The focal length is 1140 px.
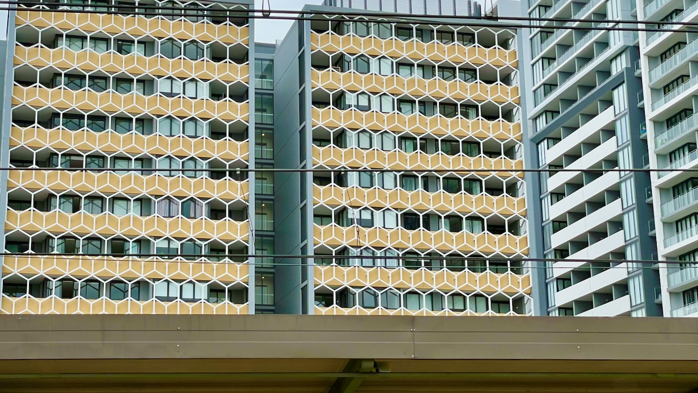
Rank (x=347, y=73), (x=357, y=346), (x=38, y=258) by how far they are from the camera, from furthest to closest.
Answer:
(x=347, y=73), (x=38, y=258), (x=357, y=346)

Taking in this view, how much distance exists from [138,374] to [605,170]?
4.80 meters

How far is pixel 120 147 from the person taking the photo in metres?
61.7

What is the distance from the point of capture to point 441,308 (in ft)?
203

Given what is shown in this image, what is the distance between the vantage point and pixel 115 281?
57751mm

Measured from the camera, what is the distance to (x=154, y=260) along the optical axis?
4802 centimetres

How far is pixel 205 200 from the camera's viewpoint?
2403 inches

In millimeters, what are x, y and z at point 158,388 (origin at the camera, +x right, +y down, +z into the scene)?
(-1783, 1795, 10652)

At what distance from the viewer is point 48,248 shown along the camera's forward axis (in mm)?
57836

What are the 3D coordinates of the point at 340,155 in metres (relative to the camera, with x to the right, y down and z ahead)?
(-0.49, -2.31, 64.62)

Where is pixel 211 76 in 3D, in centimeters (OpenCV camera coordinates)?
(-768, -668, 6374)

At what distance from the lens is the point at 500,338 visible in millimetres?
9569

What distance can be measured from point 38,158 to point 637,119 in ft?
129

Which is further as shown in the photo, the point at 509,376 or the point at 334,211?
the point at 334,211

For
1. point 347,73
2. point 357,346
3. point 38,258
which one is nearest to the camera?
point 357,346

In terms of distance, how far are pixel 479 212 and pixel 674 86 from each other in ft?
55.2

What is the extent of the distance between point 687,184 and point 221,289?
2984cm

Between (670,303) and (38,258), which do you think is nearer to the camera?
(38,258)

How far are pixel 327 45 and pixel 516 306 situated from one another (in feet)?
60.3

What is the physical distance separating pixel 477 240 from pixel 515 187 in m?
5.14

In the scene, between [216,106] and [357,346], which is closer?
[357,346]

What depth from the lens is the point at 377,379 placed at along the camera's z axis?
34.5 ft

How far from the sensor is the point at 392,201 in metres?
64.7
